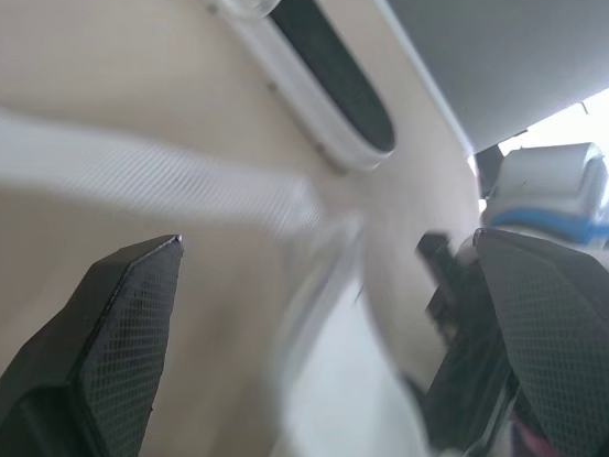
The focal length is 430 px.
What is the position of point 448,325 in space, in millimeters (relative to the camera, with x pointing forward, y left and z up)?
(205, -68, -46)

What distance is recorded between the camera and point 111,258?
0.257 ft

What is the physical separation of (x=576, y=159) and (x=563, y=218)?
3.4 centimetres

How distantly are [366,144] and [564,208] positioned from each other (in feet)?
0.340

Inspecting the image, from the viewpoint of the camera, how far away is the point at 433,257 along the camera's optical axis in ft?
0.709

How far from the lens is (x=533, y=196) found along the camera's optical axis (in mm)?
218

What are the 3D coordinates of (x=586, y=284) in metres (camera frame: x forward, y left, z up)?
(0.070, -0.045, -0.009)

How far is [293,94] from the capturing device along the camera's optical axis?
0.229 meters

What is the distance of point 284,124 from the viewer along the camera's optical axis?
23.9 cm

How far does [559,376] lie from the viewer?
71 millimetres

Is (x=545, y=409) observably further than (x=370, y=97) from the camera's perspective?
No

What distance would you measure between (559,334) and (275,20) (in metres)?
0.198

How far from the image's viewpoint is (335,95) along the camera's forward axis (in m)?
0.239

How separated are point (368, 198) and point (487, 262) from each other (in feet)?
0.641

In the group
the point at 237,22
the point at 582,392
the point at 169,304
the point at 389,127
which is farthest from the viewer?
the point at 389,127

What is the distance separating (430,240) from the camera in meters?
0.221

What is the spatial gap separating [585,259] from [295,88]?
17.9 cm

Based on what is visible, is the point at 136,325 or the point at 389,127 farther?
the point at 389,127

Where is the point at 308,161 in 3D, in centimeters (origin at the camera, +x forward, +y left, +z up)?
(24.9, -0.2, 3.9)

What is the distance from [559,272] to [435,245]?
0.147m

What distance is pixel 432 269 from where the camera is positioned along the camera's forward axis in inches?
8.53

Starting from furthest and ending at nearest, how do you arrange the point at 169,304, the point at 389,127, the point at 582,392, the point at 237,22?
the point at 389,127 → the point at 237,22 → the point at 169,304 → the point at 582,392

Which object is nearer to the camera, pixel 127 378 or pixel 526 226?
pixel 127 378
